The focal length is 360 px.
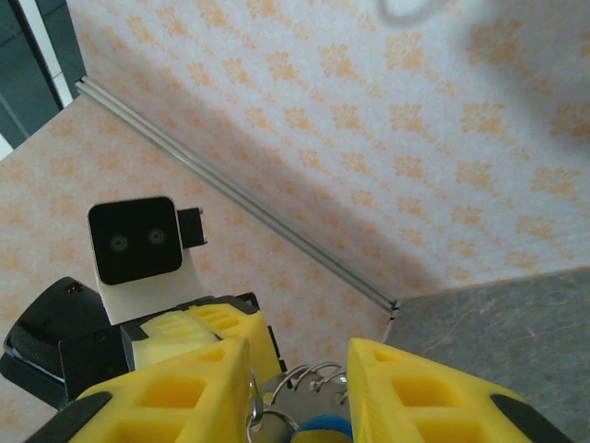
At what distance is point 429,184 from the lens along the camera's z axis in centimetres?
56.2

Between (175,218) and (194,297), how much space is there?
44 mm

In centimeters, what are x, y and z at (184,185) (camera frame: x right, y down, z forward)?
(-27.8, -7.9, 87.9)

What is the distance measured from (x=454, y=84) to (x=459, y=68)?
0.067ft

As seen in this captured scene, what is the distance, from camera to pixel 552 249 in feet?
1.754

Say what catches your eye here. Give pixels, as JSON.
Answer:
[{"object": "keyring", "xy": [318, 377]}, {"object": "keys", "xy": [256, 407]}]

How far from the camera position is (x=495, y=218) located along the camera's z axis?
54.4 cm

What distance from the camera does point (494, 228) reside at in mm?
563

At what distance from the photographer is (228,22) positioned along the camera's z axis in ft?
1.668

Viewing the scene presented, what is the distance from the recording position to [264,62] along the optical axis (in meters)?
0.535

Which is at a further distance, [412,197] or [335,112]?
[412,197]

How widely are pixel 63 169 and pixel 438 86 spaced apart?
0.783 metres

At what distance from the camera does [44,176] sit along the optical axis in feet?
2.550

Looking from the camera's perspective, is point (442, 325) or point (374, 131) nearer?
point (374, 131)

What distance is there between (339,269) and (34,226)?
695 mm

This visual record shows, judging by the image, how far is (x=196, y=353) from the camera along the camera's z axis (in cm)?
8.0

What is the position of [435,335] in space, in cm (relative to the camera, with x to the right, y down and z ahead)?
(27.1, 23.2, 71.0)

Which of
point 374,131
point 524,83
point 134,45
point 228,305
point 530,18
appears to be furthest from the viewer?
point 134,45
